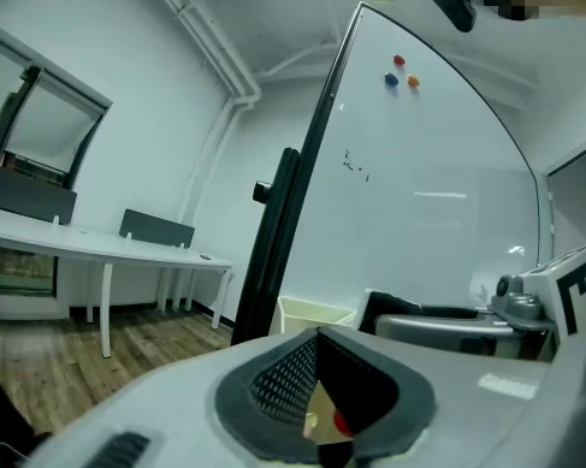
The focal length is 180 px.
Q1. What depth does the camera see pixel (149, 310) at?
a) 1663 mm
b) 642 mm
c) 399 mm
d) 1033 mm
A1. a

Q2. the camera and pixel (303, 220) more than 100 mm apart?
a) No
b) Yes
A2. b

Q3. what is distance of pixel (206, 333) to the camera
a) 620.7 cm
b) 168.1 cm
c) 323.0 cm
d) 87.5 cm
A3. b

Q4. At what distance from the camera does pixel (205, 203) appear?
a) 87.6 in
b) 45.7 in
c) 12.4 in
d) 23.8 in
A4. a

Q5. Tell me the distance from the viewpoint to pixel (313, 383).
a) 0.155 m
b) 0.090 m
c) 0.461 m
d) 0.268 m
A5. b

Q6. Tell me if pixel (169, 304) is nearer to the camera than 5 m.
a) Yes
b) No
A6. a

